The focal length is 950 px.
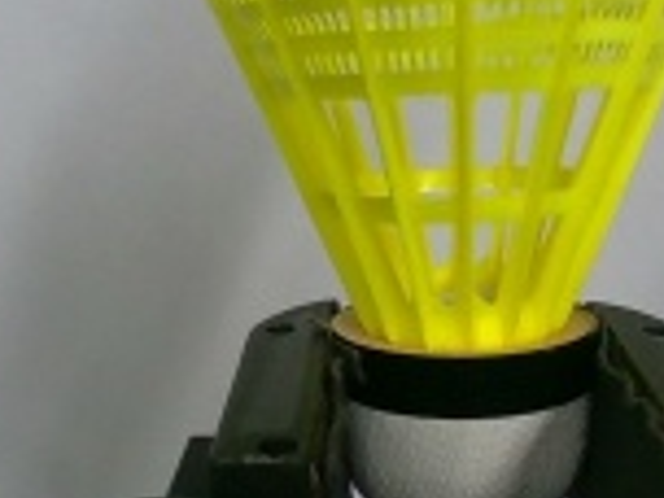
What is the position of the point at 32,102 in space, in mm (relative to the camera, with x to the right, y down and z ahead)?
(-74, -35, 241)

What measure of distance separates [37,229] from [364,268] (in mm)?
163

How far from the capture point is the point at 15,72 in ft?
0.795

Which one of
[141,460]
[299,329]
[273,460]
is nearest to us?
[273,460]

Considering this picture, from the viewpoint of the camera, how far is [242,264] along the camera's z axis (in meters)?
0.236

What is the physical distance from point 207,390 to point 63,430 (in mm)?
36

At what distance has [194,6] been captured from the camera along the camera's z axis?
0.246 m

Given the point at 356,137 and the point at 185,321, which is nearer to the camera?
the point at 356,137

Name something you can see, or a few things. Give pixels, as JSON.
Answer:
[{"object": "yellow plastic mesh shuttlecock", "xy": [452, 93]}]

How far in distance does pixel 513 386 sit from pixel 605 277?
0.154 m

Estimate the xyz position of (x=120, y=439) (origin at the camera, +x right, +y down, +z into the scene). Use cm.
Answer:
(-5.2, 4.7, 22.9)

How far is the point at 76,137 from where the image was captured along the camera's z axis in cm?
24.0

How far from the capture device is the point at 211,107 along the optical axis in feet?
0.794

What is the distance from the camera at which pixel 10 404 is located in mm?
230

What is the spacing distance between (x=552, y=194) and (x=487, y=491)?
0.030 m

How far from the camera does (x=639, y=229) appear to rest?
238 mm

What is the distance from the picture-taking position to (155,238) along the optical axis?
23.7 cm
